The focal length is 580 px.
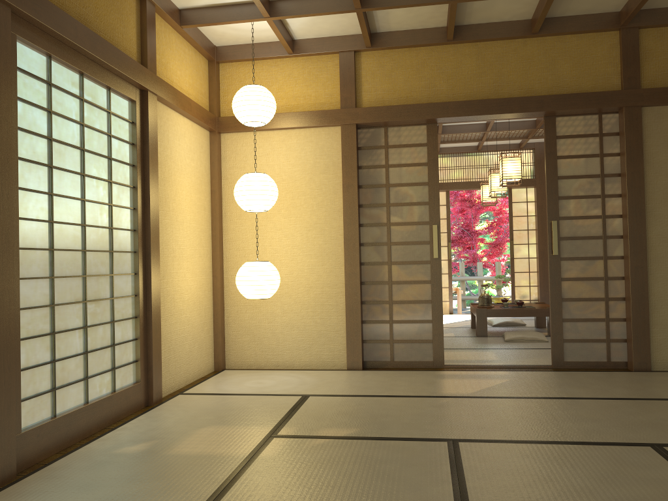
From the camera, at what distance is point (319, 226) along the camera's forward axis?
17.5 ft

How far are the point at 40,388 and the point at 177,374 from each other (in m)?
1.63

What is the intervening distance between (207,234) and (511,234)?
21.8 ft

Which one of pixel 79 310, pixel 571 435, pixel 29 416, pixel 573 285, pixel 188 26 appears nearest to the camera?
pixel 29 416

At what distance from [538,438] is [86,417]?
2529 mm

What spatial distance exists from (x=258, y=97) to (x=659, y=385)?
12.2ft

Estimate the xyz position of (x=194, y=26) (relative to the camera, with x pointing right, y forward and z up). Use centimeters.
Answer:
(-112, 467, 181)

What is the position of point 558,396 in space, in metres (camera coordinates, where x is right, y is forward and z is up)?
(1.55, 4.01, -1.01)

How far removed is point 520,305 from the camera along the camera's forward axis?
7.37 meters

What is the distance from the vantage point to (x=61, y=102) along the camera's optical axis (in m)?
3.24

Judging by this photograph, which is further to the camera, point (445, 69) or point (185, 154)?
point (445, 69)

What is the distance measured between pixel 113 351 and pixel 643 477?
3010 millimetres

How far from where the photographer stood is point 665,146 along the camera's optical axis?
488 centimetres

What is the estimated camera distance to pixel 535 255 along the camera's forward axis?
33.7 ft

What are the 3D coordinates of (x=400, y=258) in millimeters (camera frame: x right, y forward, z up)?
(612, 5344, -75)

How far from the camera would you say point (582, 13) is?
16.1 ft

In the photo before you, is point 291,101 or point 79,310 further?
point 291,101

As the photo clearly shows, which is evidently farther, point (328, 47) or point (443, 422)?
point (328, 47)

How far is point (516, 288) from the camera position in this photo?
1031cm

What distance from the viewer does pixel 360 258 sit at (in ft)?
17.4

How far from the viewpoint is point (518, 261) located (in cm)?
1031

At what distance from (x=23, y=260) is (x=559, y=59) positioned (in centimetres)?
446

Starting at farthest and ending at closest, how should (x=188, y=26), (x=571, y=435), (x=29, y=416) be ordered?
(x=188, y=26) → (x=571, y=435) → (x=29, y=416)
